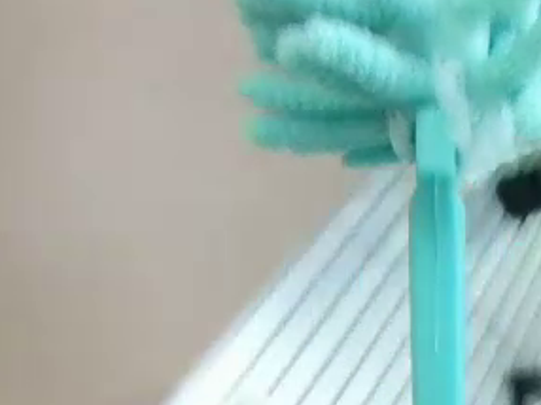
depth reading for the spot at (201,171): 46.1 centimetres
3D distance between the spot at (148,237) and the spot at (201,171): 6.2 centimetres
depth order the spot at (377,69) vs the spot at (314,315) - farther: The spot at (314,315)
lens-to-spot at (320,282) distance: 66.0 centimetres
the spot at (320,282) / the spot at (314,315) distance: 3.3 centimetres
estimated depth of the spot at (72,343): 38.1 centimetres
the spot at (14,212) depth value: 38.5 centimetres
